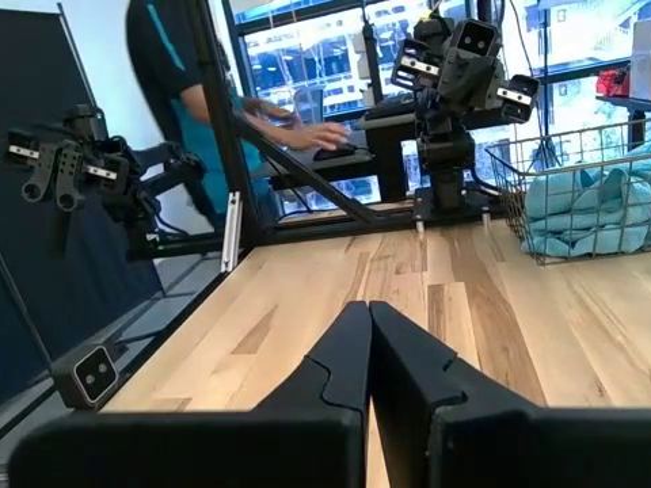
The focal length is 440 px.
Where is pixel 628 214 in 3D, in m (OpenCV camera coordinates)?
(0.347, -0.033, 0.494)

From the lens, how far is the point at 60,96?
234.5cm

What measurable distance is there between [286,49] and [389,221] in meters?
3.35

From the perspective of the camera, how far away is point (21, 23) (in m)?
2.17

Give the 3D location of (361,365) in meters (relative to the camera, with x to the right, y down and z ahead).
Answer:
(0.006, 0.020, 0.071)

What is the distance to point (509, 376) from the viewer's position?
0.36 meters

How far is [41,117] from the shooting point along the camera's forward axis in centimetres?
223.4

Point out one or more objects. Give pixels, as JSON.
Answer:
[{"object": "person", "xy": [182, 82]}]

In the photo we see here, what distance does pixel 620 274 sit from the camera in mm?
477

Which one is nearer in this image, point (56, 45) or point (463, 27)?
point (463, 27)

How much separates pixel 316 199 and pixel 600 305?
0.59m

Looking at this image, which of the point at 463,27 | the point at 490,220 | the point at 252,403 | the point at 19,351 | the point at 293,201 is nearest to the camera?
the point at 252,403

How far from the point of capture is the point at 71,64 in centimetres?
242.1

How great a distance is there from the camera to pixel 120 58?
304.7cm

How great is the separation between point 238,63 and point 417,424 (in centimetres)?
411.5

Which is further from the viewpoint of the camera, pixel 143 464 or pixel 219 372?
pixel 219 372

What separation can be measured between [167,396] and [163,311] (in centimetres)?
251.0

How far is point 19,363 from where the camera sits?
2074mm
